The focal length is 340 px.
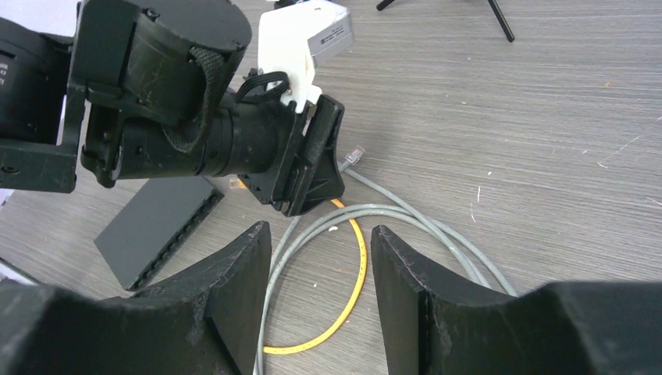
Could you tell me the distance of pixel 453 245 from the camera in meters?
0.32

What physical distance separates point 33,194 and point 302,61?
58.5 centimetres

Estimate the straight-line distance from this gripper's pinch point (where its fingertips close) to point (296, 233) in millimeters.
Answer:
235

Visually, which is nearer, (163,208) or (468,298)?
(468,298)

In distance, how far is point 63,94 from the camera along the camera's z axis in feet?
0.59

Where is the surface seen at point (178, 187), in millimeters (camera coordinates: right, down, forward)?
(-190, -6, 432)

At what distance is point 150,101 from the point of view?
6.45 inches

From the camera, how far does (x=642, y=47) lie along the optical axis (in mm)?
341

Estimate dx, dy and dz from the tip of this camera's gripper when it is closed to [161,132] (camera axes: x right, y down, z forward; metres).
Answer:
(-0.090, -0.051, 0.040)

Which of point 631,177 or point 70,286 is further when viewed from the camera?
point 70,286

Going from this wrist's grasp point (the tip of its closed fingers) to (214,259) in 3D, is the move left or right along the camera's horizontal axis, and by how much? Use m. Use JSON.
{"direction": "left", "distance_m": 0.030}

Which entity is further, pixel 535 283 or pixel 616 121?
pixel 616 121

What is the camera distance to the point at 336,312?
0.33 metres

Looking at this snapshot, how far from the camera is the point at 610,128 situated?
1.052 ft

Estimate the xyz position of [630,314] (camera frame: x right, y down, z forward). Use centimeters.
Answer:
(3.0, 1.2, 3.3)

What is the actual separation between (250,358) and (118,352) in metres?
0.07

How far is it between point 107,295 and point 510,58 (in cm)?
57.0

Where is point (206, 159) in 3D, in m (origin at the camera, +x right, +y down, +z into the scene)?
(-0.077, -0.020, 0.216)

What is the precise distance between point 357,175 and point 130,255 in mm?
293

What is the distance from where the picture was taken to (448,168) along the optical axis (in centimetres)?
35.6

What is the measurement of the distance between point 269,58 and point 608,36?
0.37m

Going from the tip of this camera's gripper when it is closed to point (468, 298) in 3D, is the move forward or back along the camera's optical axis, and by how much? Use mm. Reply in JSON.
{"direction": "back", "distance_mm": 84}

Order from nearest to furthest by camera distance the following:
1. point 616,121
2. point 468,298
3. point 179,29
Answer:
point 468,298 < point 179,29 < point 616,121

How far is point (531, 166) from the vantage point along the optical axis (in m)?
0.33

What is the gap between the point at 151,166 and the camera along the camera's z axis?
195 millimetres

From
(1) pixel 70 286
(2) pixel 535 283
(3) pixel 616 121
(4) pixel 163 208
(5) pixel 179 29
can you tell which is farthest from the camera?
(1) pixel 70 286

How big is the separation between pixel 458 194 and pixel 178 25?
0.949 ft
